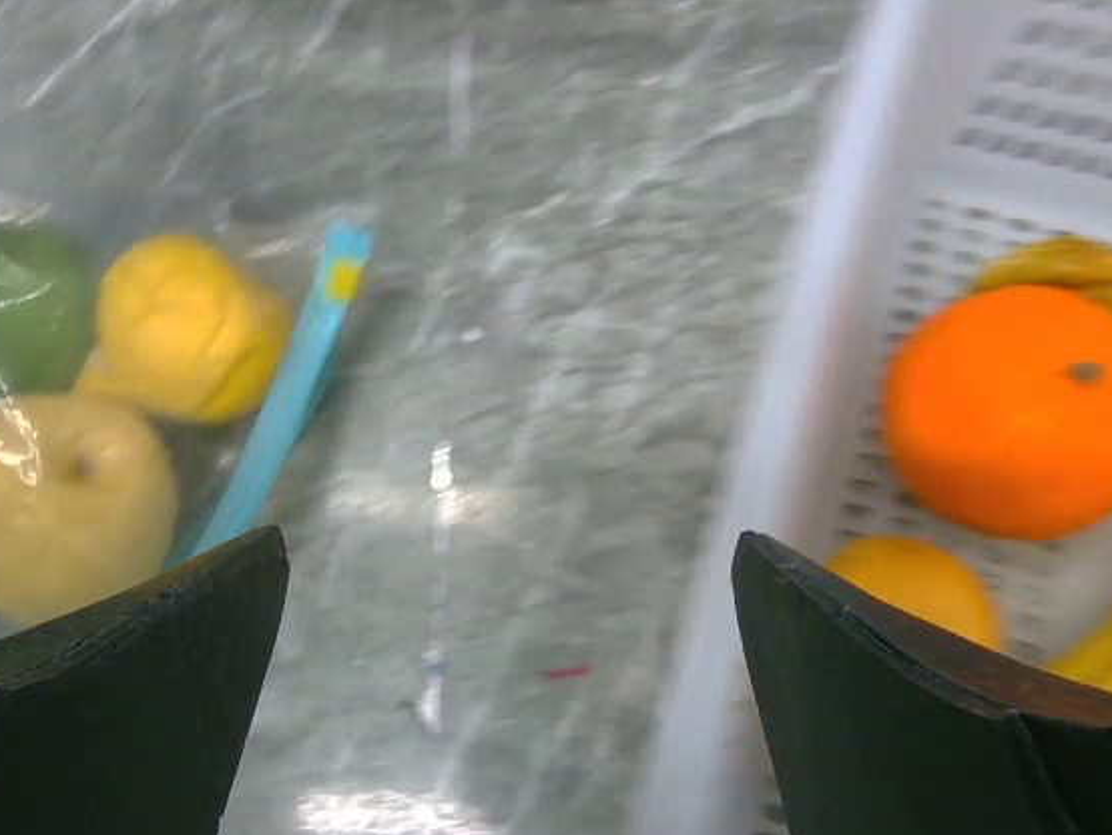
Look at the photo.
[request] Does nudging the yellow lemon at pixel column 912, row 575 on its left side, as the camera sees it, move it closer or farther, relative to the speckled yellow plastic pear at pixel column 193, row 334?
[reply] farther
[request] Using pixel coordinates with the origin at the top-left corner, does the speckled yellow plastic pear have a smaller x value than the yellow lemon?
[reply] yes
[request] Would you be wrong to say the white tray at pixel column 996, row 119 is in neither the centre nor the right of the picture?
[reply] yes
